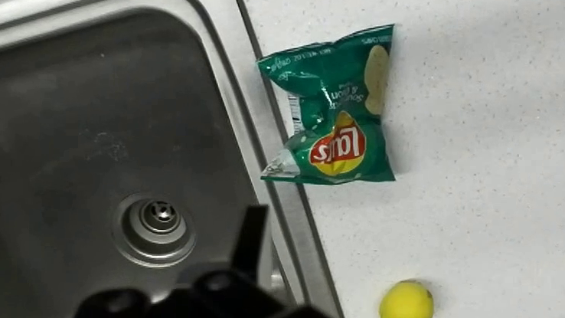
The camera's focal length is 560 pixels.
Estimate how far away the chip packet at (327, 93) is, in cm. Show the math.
True size ≈ 12.8 cm
Edges: (325, 42), (331, 185)
Apparent size = √((331 − 325)² + (185 − 42)²) = 143 px
Distance from the camera = focal length × true size ÷ apparent size = 560 × 12.8 ÷ 143 = 50.1 cm
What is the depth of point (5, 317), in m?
0.703
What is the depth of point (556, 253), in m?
0.621
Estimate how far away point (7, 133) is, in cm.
68.4
